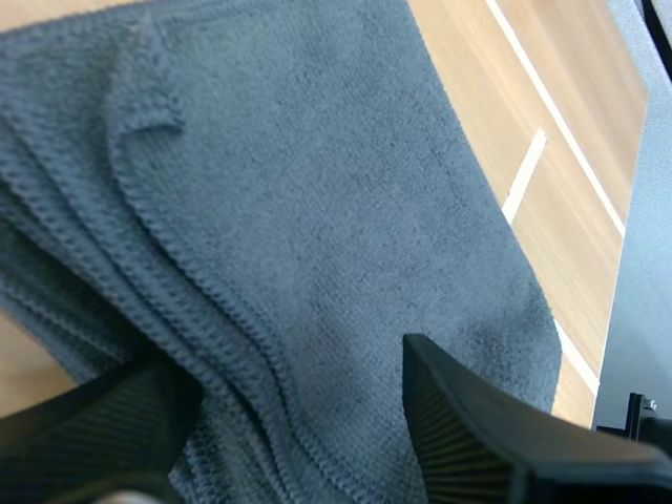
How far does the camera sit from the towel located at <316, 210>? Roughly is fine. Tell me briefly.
14 centimeters from the camera.
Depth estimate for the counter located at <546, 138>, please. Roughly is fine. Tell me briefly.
Around 31 centimeters.
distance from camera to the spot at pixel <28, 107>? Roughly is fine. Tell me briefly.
About 9 centimeters.
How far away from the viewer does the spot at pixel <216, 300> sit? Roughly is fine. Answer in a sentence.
Its depth is about 11 centimeters.
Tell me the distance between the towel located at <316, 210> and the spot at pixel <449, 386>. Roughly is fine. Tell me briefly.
8 centimeters or so.
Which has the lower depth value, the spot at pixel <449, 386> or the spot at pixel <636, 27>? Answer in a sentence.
That would be the spot at pixel <449, 386>.
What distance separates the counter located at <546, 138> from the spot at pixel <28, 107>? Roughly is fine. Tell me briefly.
Somewhere around 32 centimeters.
